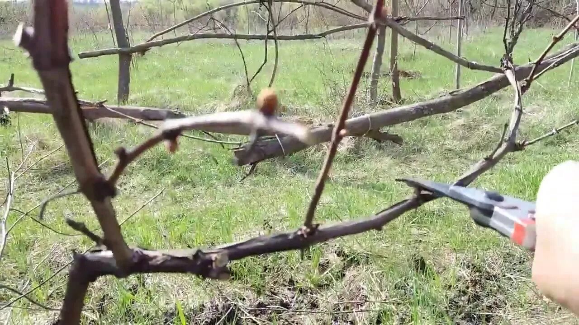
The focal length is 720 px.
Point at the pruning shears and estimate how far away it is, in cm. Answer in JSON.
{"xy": [490, 210], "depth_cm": 51.7}
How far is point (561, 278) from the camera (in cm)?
43.2
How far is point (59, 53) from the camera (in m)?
0.329
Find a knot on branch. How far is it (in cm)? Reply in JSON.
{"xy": [98, 189], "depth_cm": 37.5}
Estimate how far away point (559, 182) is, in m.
0.446
